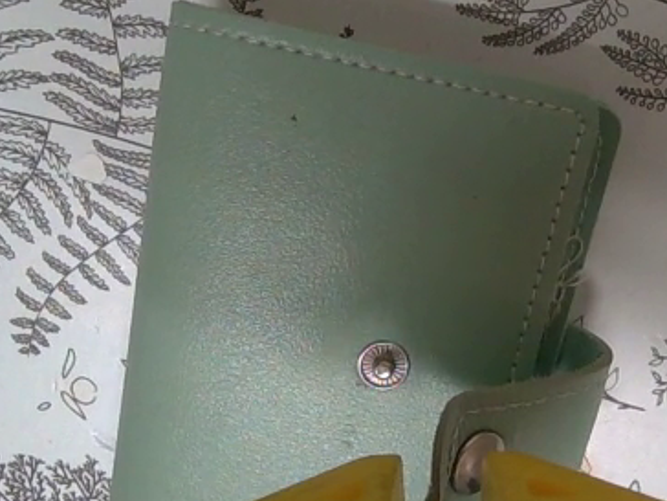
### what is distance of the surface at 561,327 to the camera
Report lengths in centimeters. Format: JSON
{"estimate_cm": 12.5}

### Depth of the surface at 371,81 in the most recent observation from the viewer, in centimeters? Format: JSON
{"estimate_cm": 11.2}

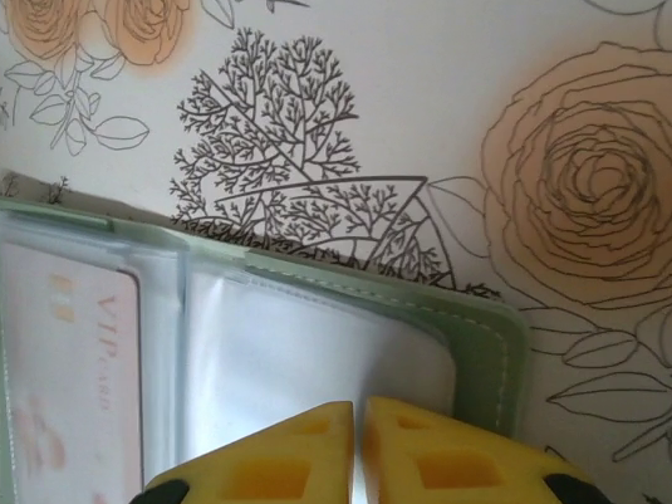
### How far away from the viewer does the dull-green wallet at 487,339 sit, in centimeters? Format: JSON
{"estimate_cm": 8.4}

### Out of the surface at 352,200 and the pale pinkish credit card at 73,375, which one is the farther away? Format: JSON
{"estimate": "pale pinkish credit card at 73,375"}

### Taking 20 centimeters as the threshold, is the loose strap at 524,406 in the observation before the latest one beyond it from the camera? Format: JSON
{"estimate": false}

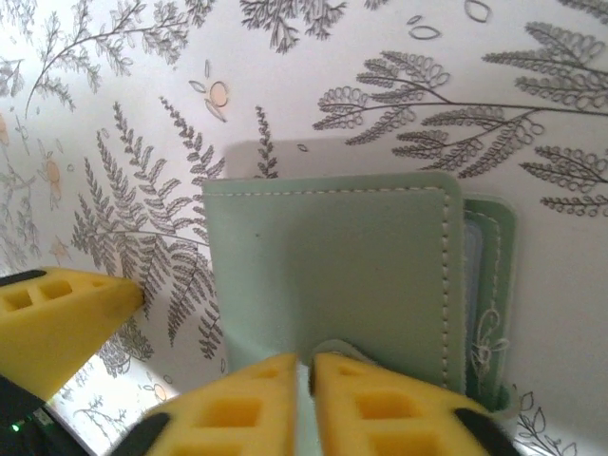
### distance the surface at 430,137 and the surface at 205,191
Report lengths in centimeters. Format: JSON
{"estimate_cm": 6.2}

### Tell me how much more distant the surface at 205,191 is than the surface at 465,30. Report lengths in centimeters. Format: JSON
{"estimate_cm": 3.3}

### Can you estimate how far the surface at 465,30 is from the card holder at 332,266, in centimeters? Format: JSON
{"estimate_cm": 5.5}

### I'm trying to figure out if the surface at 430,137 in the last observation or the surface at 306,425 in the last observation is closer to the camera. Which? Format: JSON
{"estimate": "surface at 430,137 in the last observation"}

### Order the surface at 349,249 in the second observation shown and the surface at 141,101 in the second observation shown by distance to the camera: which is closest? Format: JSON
{"estimate": "surface at 349,249 in the second observation shown"}

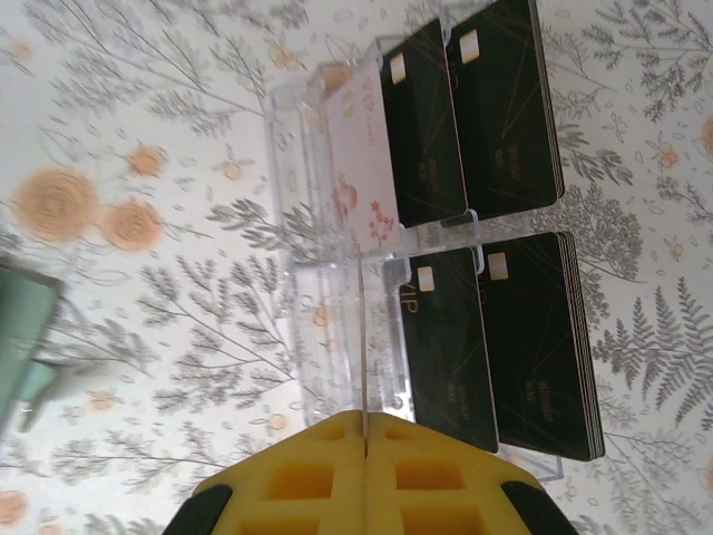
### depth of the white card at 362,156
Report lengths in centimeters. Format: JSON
{"estimate_cm": 21.3}

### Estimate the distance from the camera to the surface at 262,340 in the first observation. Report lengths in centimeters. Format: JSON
{"estimate_cm": 12.7}

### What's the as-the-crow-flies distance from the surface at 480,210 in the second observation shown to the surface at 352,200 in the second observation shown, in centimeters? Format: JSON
{"estimate_cm": 2.4}

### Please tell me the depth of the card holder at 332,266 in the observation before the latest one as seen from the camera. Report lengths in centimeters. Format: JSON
{"estimate_cm": 8.5}

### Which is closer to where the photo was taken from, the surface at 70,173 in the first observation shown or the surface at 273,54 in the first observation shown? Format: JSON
{"estimate": "surface at 273,54 in the first observation shown"}

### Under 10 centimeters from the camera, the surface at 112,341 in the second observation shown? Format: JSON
{"estimate": false}

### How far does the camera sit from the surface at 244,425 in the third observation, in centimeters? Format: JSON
{"estimate_cm": 7.2}

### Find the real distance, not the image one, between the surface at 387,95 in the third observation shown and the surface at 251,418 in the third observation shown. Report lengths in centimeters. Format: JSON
{"estimate_cm": 7.4}

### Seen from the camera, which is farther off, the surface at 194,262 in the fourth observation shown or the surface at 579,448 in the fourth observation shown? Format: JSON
{"estimate": "surface at 194,262 in the fourth observation shown"}

